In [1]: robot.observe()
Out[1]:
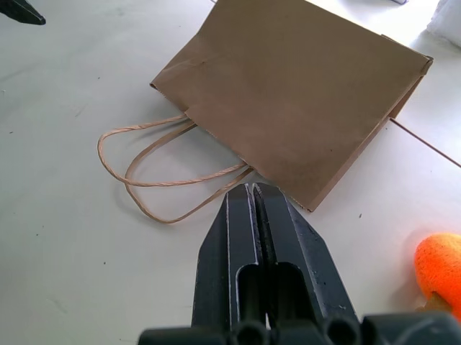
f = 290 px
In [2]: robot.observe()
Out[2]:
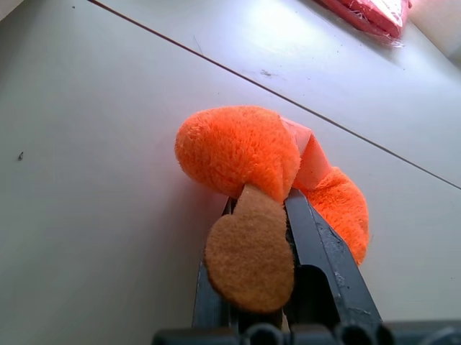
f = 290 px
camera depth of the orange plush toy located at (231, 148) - 8 centimeters
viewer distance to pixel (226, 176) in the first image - 25 centimeters
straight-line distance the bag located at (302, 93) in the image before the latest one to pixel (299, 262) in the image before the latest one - 21 centimeters
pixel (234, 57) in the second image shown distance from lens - 18 centimeters
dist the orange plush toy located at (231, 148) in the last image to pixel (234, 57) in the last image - 12 centimeters
